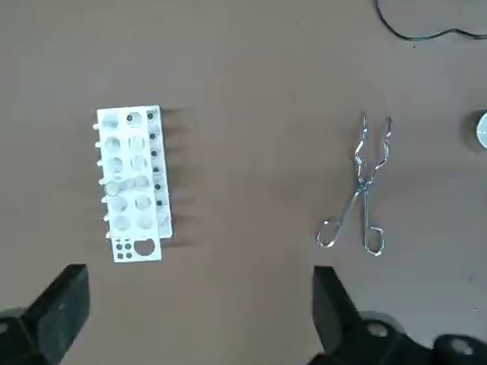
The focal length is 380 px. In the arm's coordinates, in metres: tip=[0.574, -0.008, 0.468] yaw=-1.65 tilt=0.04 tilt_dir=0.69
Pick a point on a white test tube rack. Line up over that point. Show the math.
White test tube rack: pixel (135, 184)
Spot straight below the gripper: (231, 149)
Error right in the picture ≈ -0.133 m
Error up in the picture ≈ -0.040 m
Picture right, in the arm's axes = (cos(yaw), sin(yaw)) = (cos(-1.65), sin(-1.65)) = (-0.079, -0.997)
Picture up, in the arm's axes = (-sin(yaw), cos(yaw)) = (0.997, -0.079)
Move = error right × picture right + error up × picture up = -0.133 × (-0.079, -0.997) + (-0.040) × (0.997, -0.079) = (-0.029, 0.136) m
Target = tip + move = (0.574, -0.008) + (-0.029, 0.136) = (0.545, 0.128) m
Distance to move = √((-0.029)² + 0.136²) = 0.139 m
Lined up before the move (within 0.02 m)? 0.139 ≥ 0.02, so no
